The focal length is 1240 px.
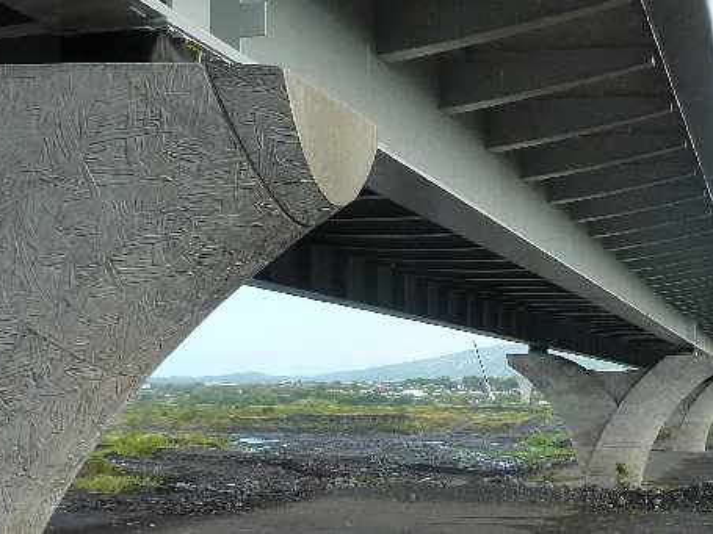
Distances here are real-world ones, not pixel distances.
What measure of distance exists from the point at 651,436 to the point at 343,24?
36.7 m

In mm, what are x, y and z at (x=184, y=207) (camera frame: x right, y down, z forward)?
(-720, -250, 5305)

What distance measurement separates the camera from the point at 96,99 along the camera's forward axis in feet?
17.1

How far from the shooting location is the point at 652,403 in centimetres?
4127

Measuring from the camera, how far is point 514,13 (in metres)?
8.84

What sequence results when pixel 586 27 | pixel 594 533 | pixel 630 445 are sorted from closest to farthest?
pixel 586 27 → pixel 594 533 → pixel 630 445

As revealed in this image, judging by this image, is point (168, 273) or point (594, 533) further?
point (594, 533)

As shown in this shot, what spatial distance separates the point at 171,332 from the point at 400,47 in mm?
3826

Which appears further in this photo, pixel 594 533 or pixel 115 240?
pixel 594 533

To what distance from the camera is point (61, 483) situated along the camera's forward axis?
591 centimetres

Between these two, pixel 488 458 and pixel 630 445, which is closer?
pixel 630 445

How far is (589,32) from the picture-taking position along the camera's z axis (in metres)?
9.47

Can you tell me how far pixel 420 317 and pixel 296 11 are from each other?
15619mm

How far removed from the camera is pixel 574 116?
1123cm

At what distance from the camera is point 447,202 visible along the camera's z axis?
34.4 feet

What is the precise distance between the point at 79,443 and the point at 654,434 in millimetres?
39152

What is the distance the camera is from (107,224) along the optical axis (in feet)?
17.3

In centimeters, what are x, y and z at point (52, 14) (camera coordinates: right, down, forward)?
(-131, -109, 553)

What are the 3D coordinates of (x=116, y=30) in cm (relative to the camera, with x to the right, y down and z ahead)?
(-107, -106, 567)

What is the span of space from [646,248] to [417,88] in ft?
35.0

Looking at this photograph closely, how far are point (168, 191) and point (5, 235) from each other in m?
0.69

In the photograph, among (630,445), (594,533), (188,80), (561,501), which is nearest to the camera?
(188,80)

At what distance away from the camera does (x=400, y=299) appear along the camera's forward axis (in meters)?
21.3
